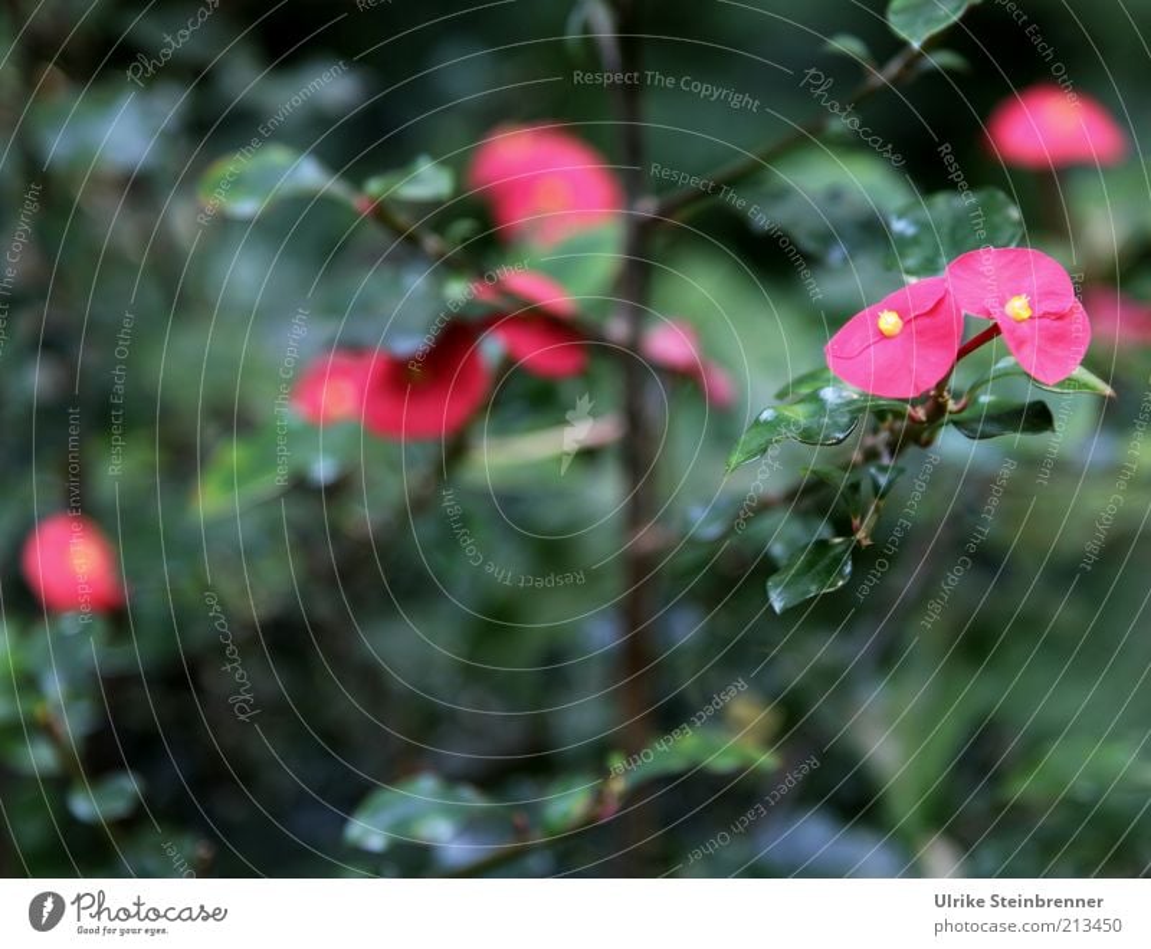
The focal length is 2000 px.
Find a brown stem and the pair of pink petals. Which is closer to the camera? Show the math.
Brown stem: at (784, 144), depth ≈ 26.0 cm
Pair of pink petals: at (935, 322), depth ≈ 21.8 cm
Compare the depths: 21.8 < 26.0
Closer to the camera: pair of pink petals
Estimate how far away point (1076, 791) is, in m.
0.302
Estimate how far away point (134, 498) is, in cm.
36.2
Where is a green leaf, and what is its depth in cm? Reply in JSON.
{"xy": [809, 420], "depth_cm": 22.0}
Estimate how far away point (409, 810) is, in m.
0.275
